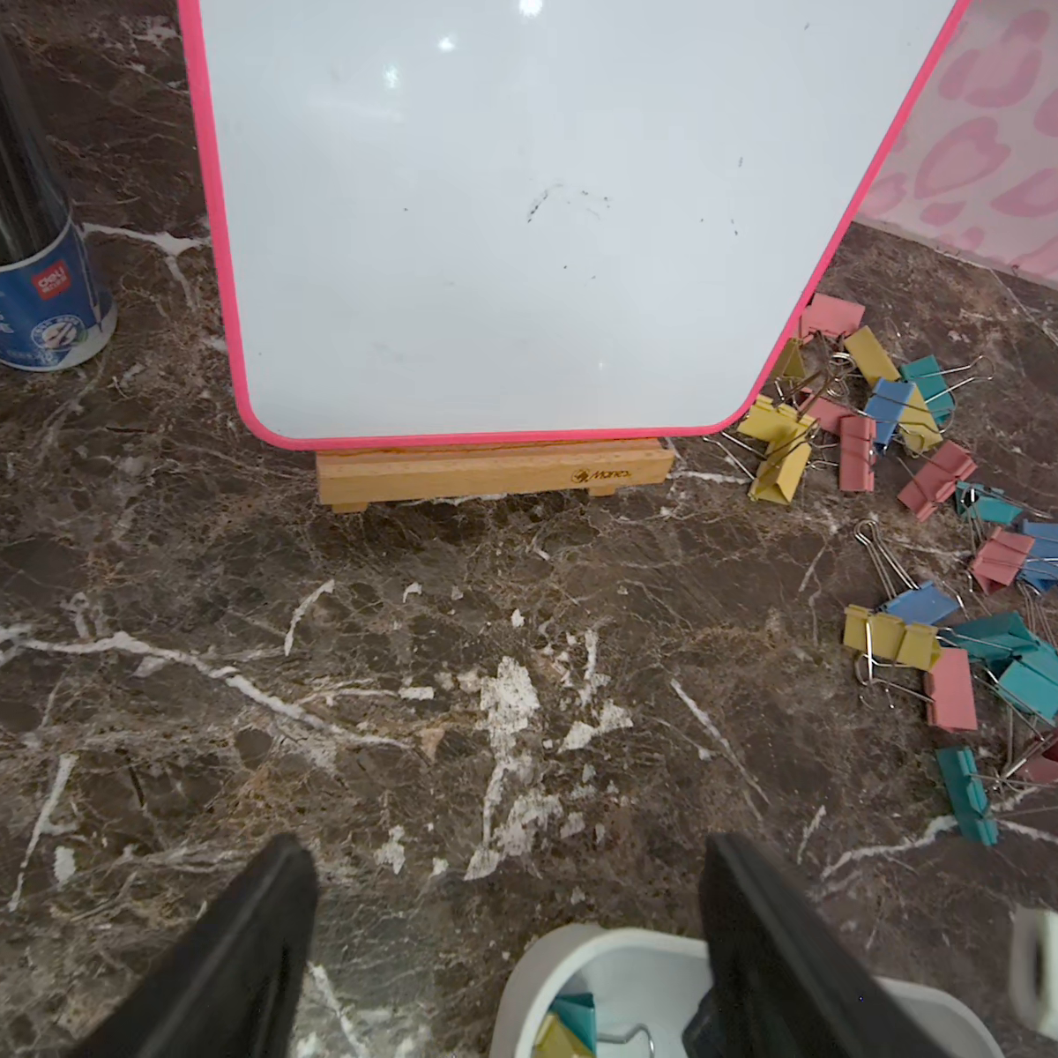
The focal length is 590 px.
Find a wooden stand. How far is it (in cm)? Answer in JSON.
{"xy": [498, 473], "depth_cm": 29.5}
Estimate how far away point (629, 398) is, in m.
0.314
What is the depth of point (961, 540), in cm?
46.5
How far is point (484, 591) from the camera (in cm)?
33.6
